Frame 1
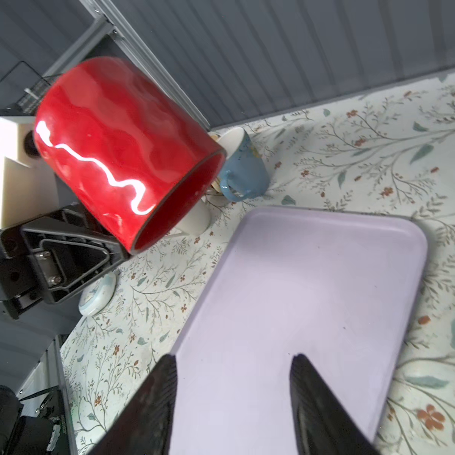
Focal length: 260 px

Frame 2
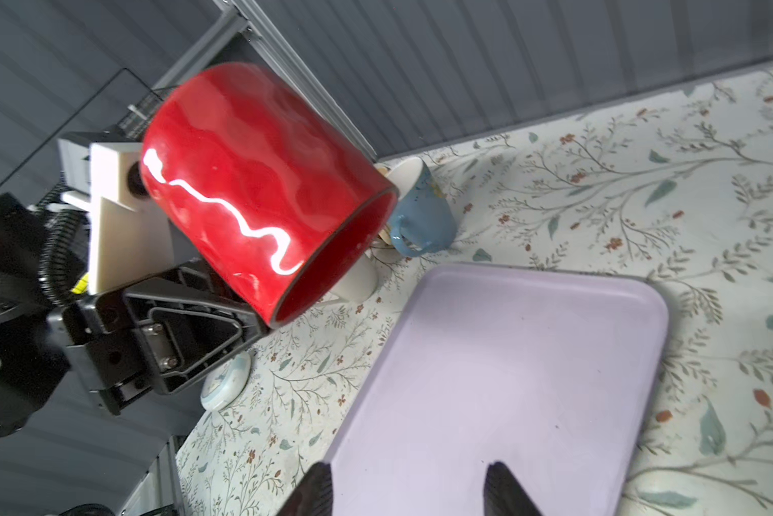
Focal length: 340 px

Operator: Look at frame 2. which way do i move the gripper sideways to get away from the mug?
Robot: right
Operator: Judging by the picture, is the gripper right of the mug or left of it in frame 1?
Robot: right
